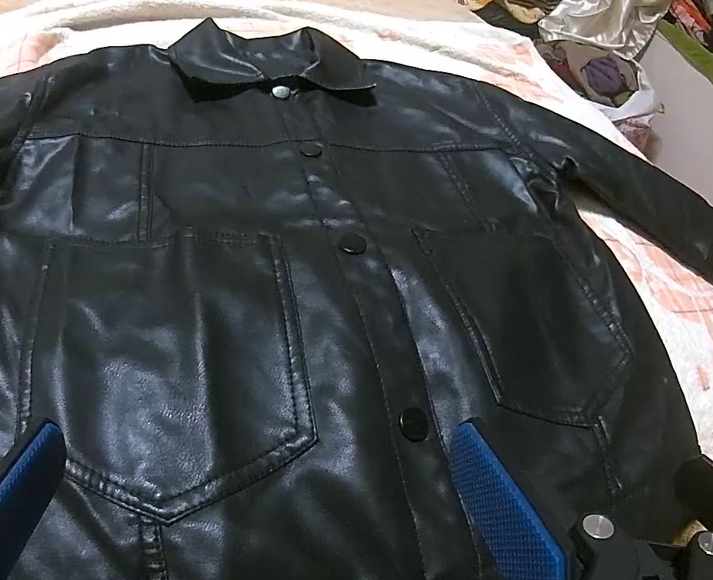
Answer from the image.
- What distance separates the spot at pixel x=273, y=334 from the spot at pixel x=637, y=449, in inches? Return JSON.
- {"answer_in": 8.8}
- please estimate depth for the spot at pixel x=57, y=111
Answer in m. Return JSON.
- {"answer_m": 0.287}
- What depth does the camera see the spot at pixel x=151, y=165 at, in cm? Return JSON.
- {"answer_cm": 28.4}
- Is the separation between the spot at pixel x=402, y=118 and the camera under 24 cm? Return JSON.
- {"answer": false}
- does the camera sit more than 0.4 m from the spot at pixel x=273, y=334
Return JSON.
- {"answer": false}
